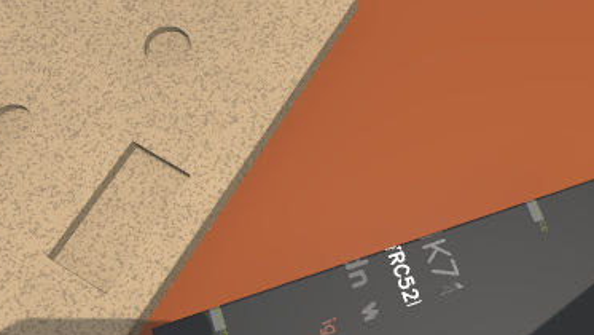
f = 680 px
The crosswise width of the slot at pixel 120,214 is 2.6 centimetres.
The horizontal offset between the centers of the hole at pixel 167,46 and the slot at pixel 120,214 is 6.9 centimetres.
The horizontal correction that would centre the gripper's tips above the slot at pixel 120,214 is 10.7 centimetres.
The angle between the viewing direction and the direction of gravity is 20°.
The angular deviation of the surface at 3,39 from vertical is 90°.
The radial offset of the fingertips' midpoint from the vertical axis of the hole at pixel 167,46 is 15.8 centimetres.
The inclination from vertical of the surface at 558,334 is 90°.
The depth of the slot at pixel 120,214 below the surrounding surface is 0.6 centimetres.
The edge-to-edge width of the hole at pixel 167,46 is 1.8 centimetres.
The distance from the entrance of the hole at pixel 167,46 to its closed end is 0.4 centimetres.
